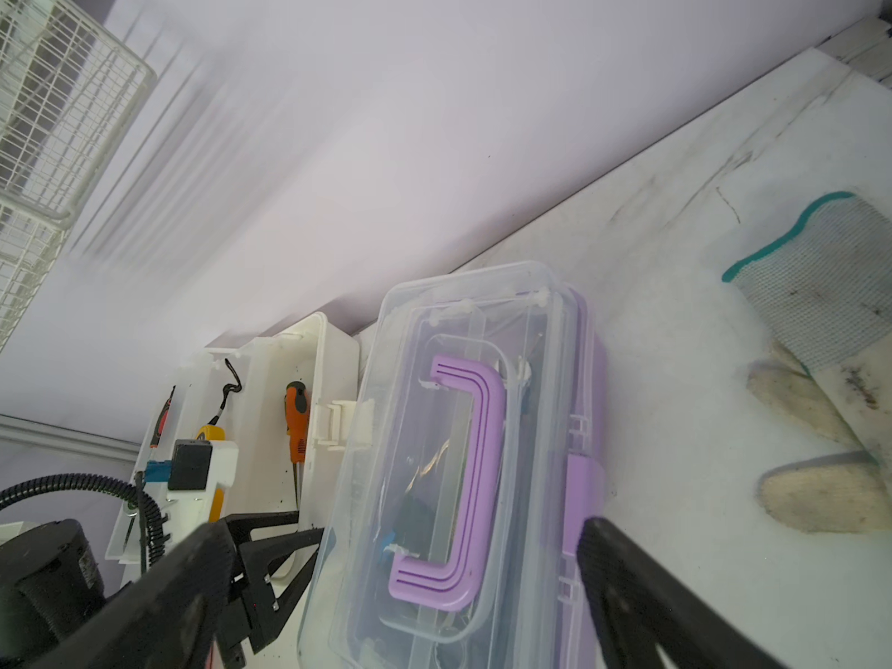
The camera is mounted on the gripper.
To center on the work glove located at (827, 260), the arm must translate right.
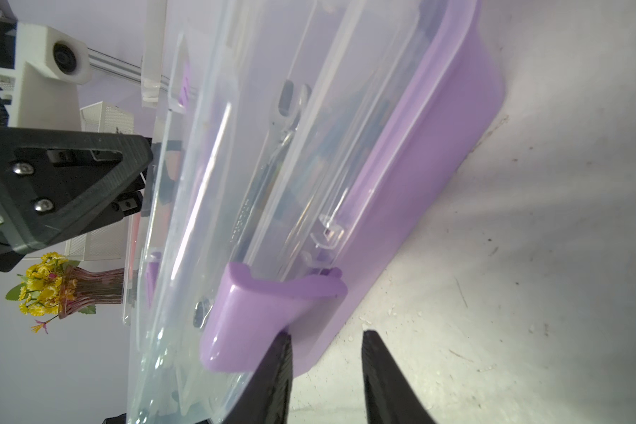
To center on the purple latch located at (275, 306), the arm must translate left.
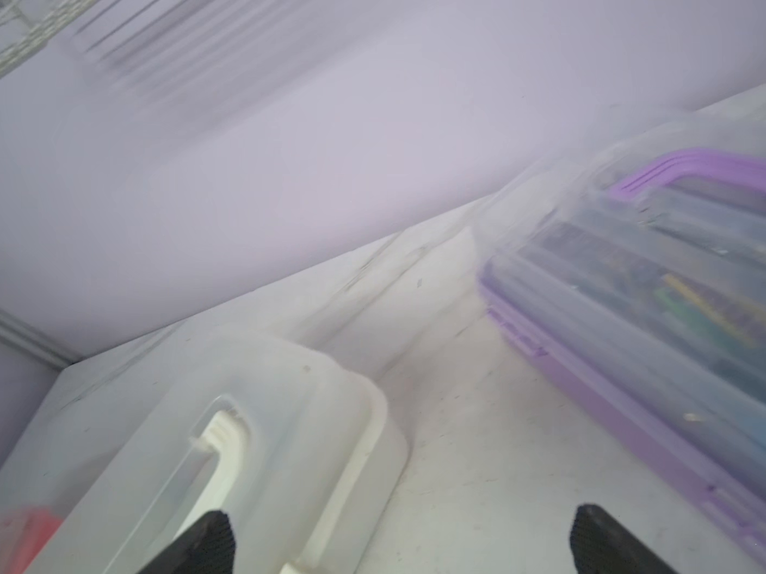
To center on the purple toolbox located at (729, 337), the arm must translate right.
